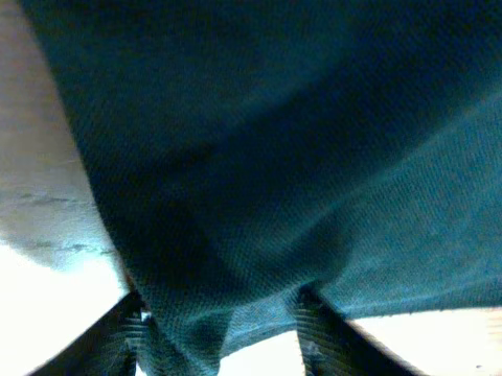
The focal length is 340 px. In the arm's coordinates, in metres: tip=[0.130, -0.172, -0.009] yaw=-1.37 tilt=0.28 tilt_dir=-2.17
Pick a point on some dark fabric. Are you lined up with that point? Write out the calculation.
Dark fabric: at (314, 135)
Spot straight below the gripper: (216, 308)
Offset right in the image ≈ 0.019 m
Offset up in the image ≈ 0.052 m
Image right, in the arm's axes = (cos(yaw), sin(yaw)) = (cos(-1.37), sin(-1.37)) = (0.199, -0.980)
Image up, in the arm's axes = (-sin(yaw), cos(yaw)) = (0.980, 0.199)
Move = offset right × image right + offset up × image up = 0.019 × (0.199, -0.980) + 0.052 × (0.980, 0.199) = (0.055, -0.008) m
New position = tip + move = (0.130, -0.172) + (0.055, -0.008) = (0.185, -0.180) m
Distance to move = √(0.055² + (-0.008)²) = 0.056 m
Lined up (within 0.02 m)? 0.056 ≥ 0.02, so no
